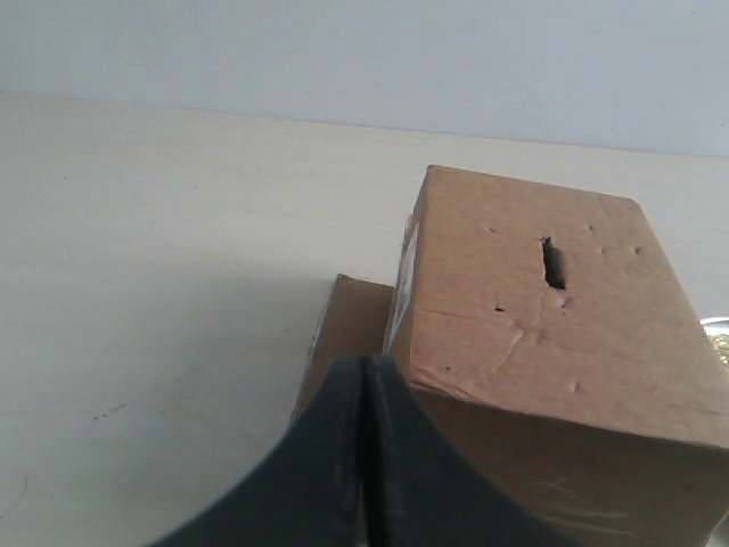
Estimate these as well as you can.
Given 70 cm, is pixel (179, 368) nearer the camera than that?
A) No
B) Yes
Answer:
B
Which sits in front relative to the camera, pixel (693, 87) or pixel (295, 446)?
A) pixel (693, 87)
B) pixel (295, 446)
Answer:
B
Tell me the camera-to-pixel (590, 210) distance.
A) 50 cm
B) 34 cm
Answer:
B
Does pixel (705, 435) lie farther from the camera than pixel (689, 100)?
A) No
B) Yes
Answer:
A
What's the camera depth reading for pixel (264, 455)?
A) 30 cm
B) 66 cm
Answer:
A
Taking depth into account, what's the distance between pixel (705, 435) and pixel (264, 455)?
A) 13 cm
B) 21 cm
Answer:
B
